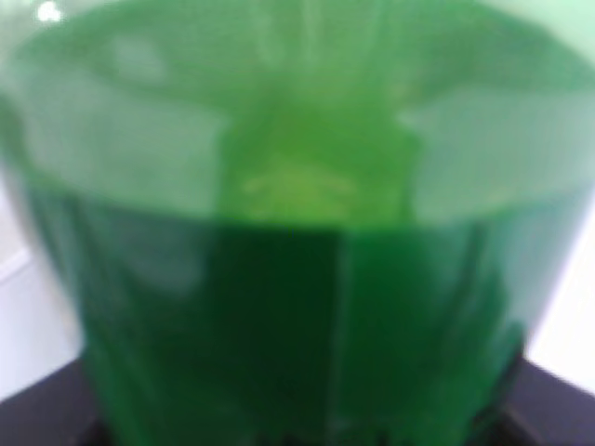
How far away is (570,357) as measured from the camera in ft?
0.534
